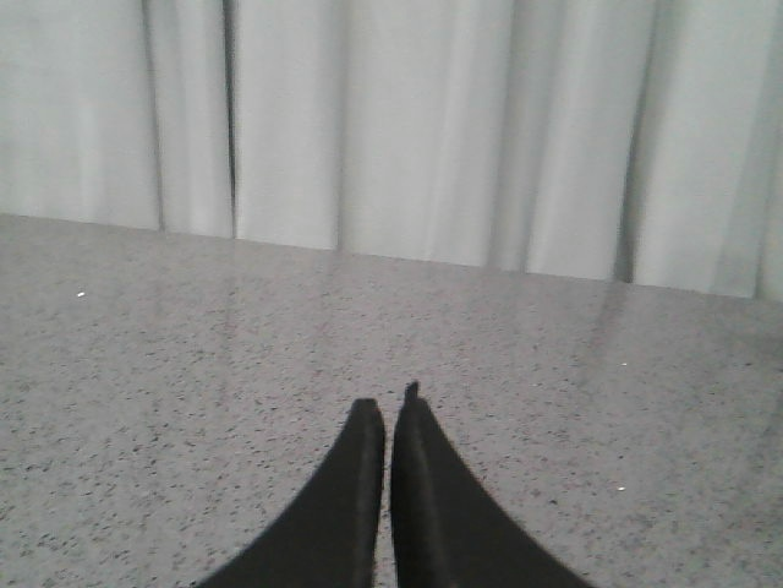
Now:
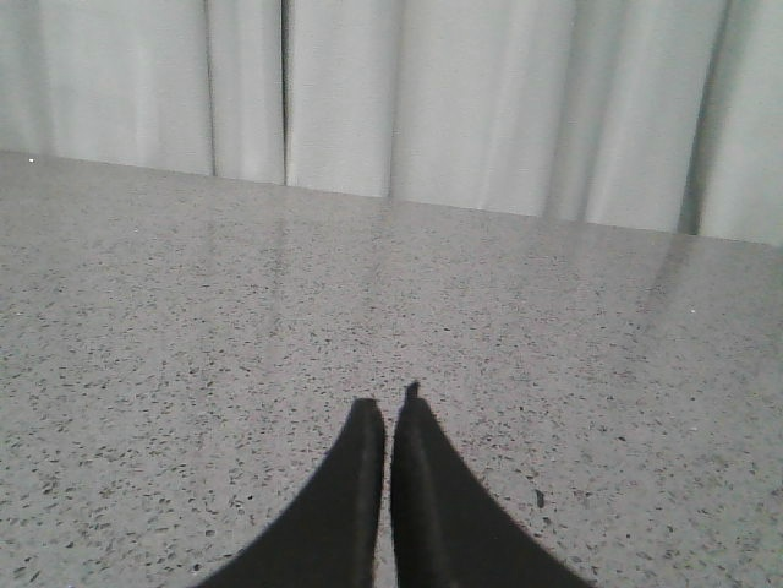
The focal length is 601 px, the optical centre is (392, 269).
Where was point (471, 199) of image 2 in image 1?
[418, 251]
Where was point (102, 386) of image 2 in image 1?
[45, 468]
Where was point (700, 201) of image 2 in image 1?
[631, 251]
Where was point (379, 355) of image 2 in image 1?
[328, 422]
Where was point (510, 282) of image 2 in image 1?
[455, 338]
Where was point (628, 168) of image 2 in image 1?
[563, 222]
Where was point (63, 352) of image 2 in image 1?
[5, 430]
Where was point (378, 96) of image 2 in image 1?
[326, 154]
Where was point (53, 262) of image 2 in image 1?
out of view
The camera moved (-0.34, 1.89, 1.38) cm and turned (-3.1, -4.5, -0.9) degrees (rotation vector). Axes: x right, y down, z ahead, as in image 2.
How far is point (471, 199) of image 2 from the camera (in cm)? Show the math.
Match in image 1: (418, 251)
Lens distortion: small
With the camera's turn undone = (418, 251) rotated by (3.1, 4.5, 0.9) degrees = (466, 219)
Disparity in y = 219 − 199 = 20 px
Pixels from centre = 219 − 269 = -50 px
Depth = (focal length × move down − pixels from centre × move ahead) ÷ disparity = (601 × 1.89 − (-50) × 1.38) ÷ 20 = (1135.89 − (-69)) ÷ 20 = 1204.89 ÷ 20 = 60.2 cm
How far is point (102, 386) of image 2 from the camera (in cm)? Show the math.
Match in image 1: (45, 468)
Lens distortion: small
With the camera's turn undone = (45, 468) rotated by (3.1, 4.5, 0.9) degrees = (107, 421)
Disparity in y = 421 − 386 = 35 px
Pixels from centre = 421 − 269 = 152 px
Depth = (focal length × move down − pixels from centre × move ahead) ÷ disparity = (601 × 1.89 − 152 × 1.38) ÷ 35 = (1135.89 − 209.76) ÷ 35 = 926.13 ÷ 35 = 26.5 cm
